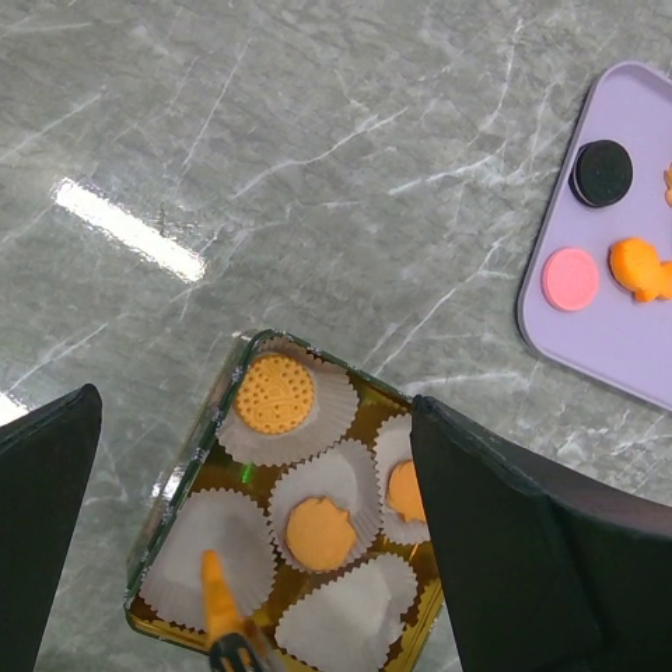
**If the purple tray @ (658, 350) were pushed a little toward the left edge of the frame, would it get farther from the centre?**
no

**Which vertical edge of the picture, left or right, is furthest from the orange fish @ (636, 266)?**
left

